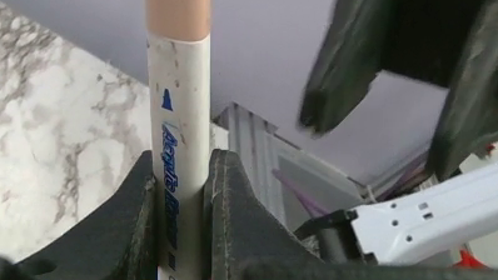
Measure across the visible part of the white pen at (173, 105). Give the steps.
Actual size ≈ 1.2 cm
Endpoints: (150, 105), (209, 105)
Size in the image = 209 − 150 = 59 px
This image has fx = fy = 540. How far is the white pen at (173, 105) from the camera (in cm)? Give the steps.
Depth = focal length × actual size / size in the image = 540 × 1.2 / 59 = 11.0 cm
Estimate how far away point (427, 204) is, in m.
0.491
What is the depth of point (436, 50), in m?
0.193
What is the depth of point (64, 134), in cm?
56.8
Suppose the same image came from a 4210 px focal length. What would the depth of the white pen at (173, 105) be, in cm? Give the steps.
Depth = focal length × actual size / size in the image = 4210 × 1.2 / 59 = 85.6 cm
